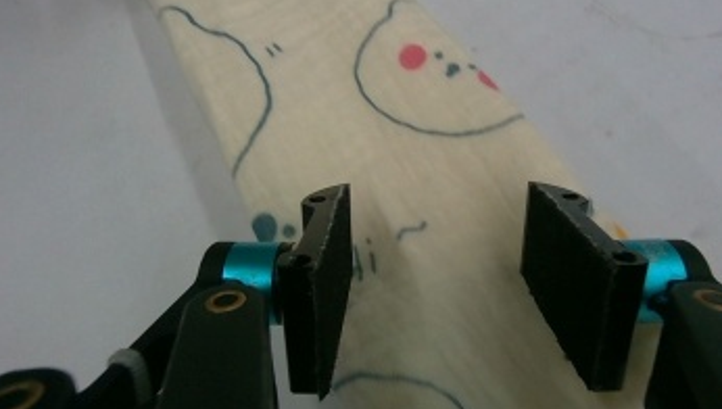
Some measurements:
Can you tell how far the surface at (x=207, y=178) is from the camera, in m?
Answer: around 0.145 m
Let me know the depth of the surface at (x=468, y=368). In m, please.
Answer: around 0.084 m
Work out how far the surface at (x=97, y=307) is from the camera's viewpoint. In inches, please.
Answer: around 5.3 in
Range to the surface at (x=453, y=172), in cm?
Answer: around 10.1 cm
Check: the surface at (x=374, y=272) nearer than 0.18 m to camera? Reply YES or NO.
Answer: YES
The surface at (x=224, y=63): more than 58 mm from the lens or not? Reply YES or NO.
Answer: YES
